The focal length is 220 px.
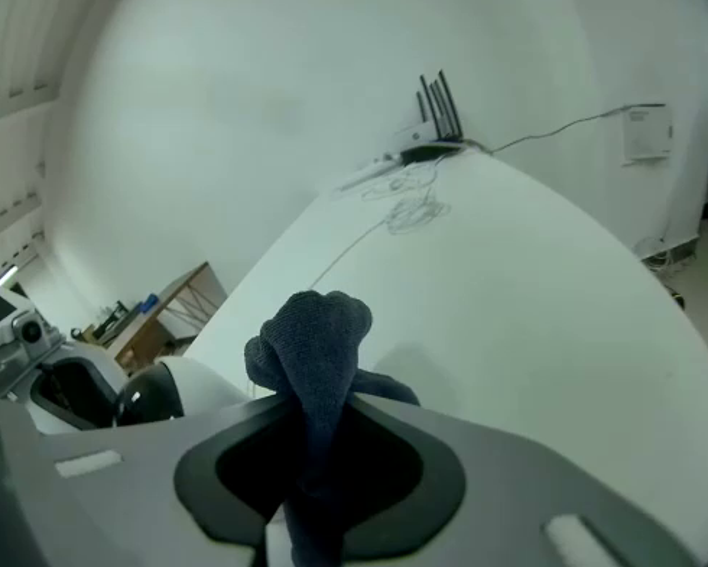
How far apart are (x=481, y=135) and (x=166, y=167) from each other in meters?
1.478

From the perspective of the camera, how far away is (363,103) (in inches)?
26.68

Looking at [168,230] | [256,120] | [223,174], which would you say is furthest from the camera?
[168,230]

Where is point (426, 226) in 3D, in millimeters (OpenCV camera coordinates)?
(104, -80, 302)

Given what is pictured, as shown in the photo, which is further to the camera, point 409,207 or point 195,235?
point 195,235

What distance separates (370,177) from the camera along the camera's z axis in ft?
2.353

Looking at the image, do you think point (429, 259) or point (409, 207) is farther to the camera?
point (409, 207)

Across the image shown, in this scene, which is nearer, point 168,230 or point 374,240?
point 374,240

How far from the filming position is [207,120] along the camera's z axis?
730 mm

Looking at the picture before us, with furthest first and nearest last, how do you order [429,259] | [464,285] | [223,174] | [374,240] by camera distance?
[223,174] → [374,240] → [429,259] → [464,285]

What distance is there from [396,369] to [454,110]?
27.14 inches

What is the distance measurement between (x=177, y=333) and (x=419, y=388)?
2.735 metres

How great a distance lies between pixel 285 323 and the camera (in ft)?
0.309

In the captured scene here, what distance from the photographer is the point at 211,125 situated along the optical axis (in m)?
0.745

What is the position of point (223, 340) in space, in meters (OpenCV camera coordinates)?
(-0.199, 0.089, 0.294)

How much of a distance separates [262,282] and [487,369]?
1.275 feet

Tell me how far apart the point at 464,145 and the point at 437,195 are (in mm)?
328

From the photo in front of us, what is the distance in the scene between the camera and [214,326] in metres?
0.349

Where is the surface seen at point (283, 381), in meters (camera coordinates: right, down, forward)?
(-0.032, 0.046, 0.094)

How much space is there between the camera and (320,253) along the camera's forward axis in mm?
387

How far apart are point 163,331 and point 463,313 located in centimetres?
284.4

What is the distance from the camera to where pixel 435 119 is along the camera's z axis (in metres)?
0.487

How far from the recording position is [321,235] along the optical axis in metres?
0.466
